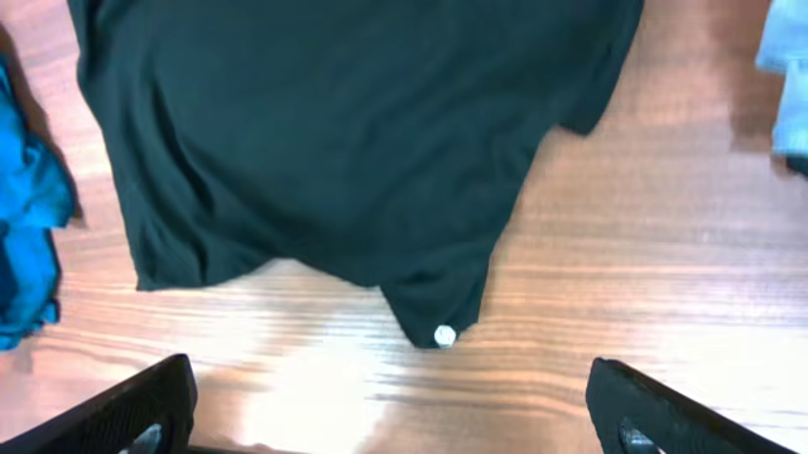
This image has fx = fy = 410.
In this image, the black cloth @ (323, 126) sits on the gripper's left.
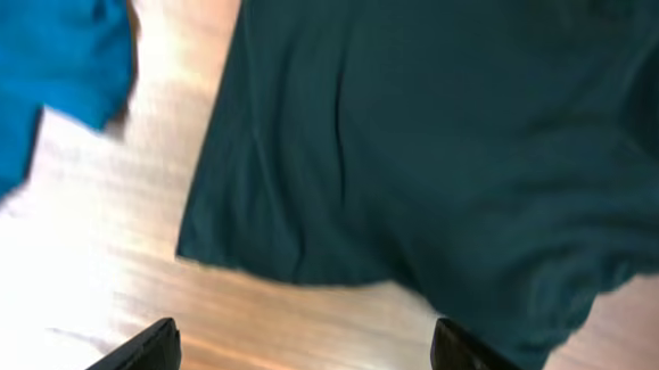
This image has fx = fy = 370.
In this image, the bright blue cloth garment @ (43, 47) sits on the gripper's left.
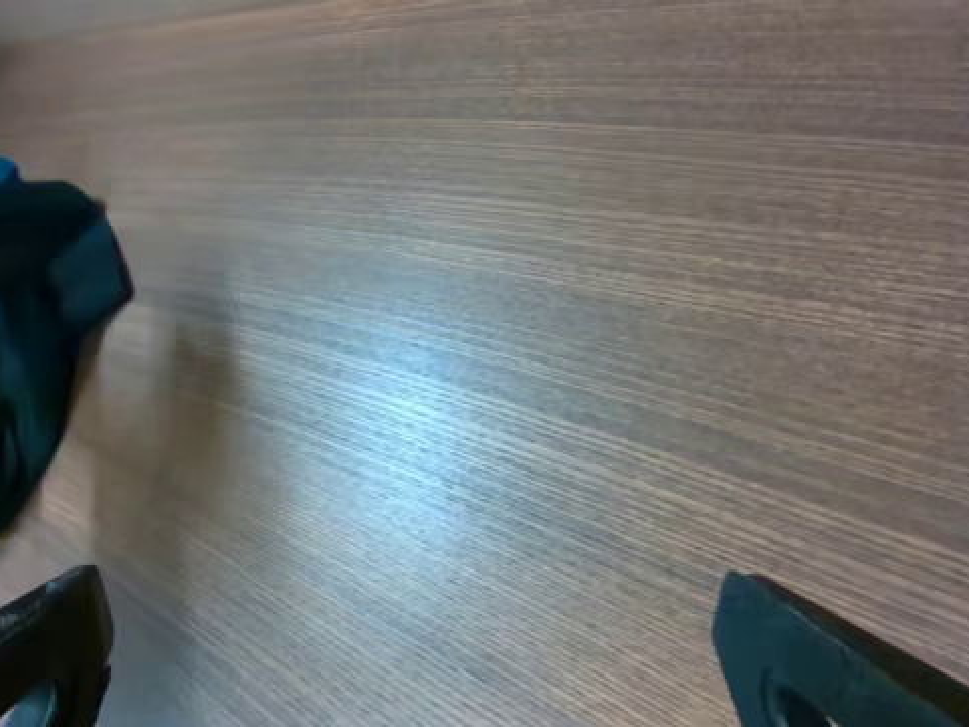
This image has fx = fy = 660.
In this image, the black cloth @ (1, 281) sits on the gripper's left.
